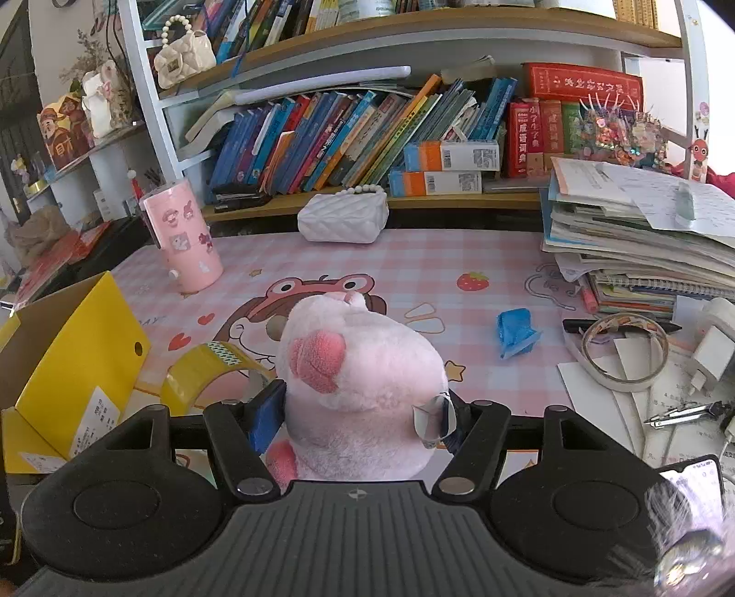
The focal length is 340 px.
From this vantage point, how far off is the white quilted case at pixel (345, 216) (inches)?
Somewhere near 18.0 in.
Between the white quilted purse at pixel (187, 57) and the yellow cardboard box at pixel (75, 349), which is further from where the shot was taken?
The white quilted purse, I'd say.
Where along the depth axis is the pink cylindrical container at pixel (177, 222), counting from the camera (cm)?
41.5 cm, roughly.
